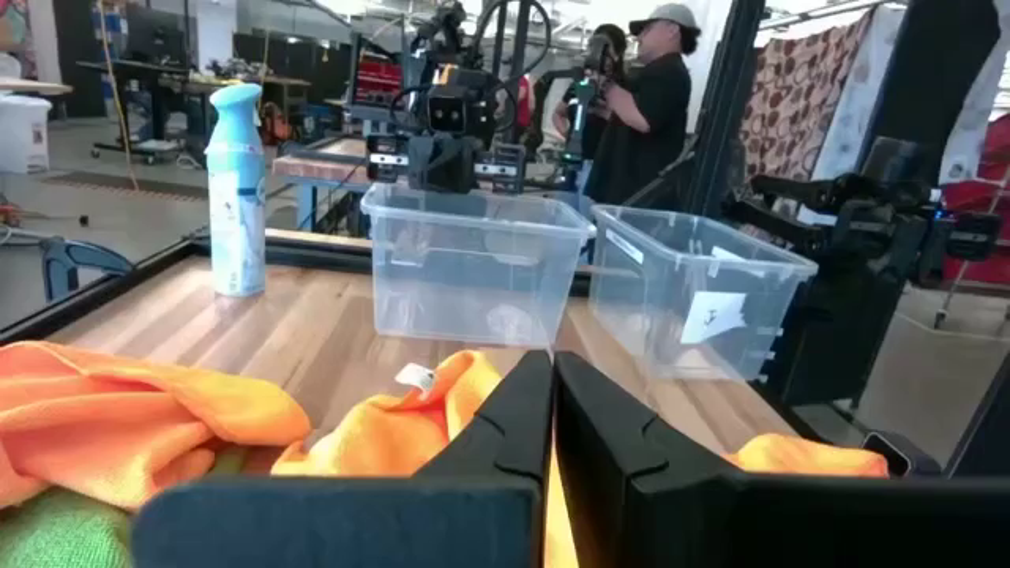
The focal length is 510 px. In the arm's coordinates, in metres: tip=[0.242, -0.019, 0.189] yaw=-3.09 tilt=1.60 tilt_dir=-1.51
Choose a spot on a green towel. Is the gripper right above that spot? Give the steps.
Green towel: pixel (65, 530)
Where the gripper would land: below the image
Error right in the image ≈ -0.209 m
Error up in the image ≈ 0.099 m
Image right, in the arm's axes = (cos(yaw), sin(yaw)) = (cos(-3.09), sin(-3.09)) = (-0.999, -0.052)
Image up, in the arm's axes = (-sin(yaw), cos(yaw)) = (0.052, -0.999)
Move = error right × image right + error up × image up = -0.209 × (-0.999, -0.052) + 0.099 × (0.052, -0.999) = (0.214, -0.088) m
Goal = tip + move = (0.242, -0.019) + (0.214, -0.088) = (0.456, -0.107) m
Length of the move = √(0.214² + (-0.088)²) = 0.231 m
Lined up (within 0.02 m)? 0.231 ≥ 0.02, so no
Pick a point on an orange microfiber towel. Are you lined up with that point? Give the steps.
Orange microfiber towel: pixel (111, 418)
Where the gripper would land: below the image
Error right in the image ≈ -0.227 m
Error up in the image ≈ 0.157 m
Image right, in the arm's axes = (cos(yaw), sin(yaw)) = (cos(-3.09), sin(-3.09)) = (-0.999, -0.052)
Image up, in the arm's axes = (-sin(yaw), cos(yaw)) = (0.052, -0.999)
Move = error right × image right + error up × image up = -0.227 × (-0.999, -0.052) + 0.157 × (0.052, -0.999) = (0.235, -0.145) m
Goal = tip + move = (0.242, -0.019) + (0.235, -0.145) = (0.477, -0.164) m
Length of the move = √(0.235² + (-0.145)²) = 0.276 m
Lined up (within 0.02 m)? 0.276 ≥ 0.02, so no
